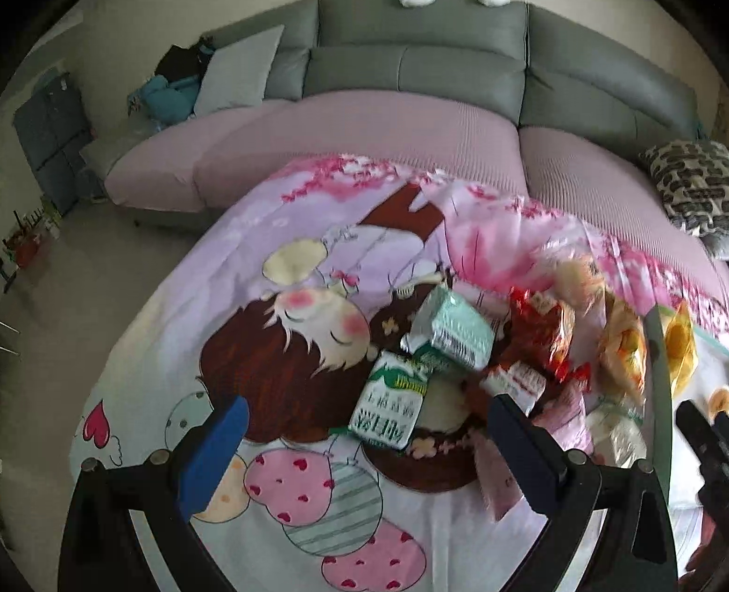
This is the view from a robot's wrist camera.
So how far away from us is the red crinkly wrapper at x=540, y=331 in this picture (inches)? Around 7.3 inches.
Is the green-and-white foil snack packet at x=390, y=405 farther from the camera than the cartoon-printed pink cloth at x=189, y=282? no
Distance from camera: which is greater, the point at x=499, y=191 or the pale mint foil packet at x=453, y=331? The farther one is the point at x=499, y=191.
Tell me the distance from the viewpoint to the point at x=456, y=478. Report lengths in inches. Close to 6.4 inches.
